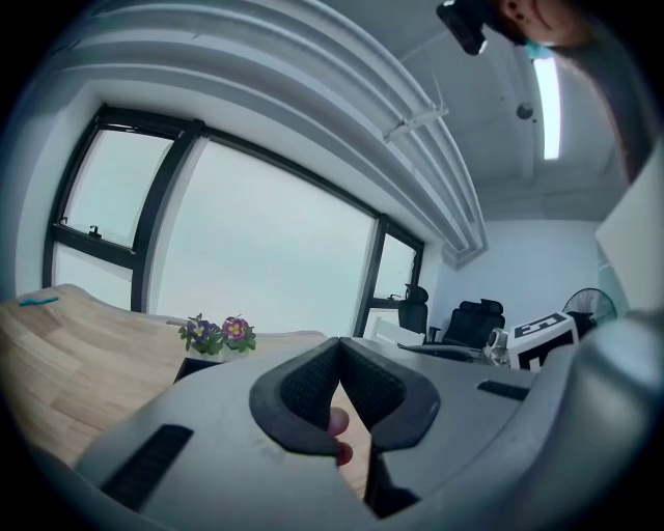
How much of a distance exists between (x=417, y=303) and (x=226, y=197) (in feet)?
5.38

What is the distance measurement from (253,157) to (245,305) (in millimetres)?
990

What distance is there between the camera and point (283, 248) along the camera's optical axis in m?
1.03

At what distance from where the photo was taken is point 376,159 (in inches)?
40.57

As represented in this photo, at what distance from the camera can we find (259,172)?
90.6 centimetres

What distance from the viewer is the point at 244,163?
2.765 ft

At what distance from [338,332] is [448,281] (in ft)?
6.16

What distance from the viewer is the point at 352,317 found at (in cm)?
141.6

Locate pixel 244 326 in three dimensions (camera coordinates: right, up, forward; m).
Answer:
(-0.260, -0.185, 0.398)

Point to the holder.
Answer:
(195, 366)

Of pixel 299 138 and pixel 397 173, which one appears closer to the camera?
pixel 299 138

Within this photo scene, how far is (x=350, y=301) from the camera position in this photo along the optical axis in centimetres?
139.1

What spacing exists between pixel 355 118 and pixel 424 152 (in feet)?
1.66

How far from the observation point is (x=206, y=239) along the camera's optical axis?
2.523ft

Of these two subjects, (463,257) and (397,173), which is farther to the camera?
(463,257)

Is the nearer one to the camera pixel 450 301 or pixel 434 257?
pixel 434 257

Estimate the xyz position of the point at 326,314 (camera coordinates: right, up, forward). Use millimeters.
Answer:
(-66, -433, 1255)

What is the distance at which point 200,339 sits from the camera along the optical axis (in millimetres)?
281
